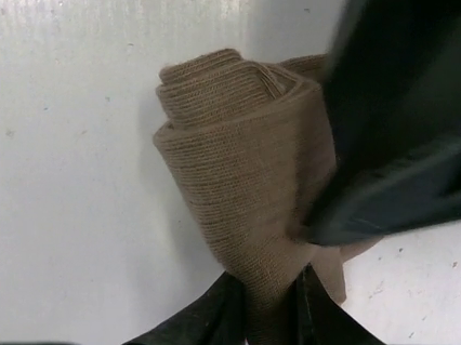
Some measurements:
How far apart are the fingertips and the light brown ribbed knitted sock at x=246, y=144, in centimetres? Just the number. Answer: 5.5
